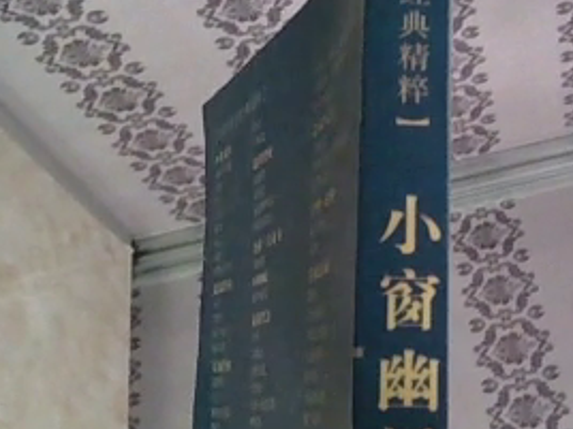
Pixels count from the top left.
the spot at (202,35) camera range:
66.9 cm
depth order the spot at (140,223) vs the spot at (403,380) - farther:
The spot at (140,223)
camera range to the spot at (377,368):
7.6 cm
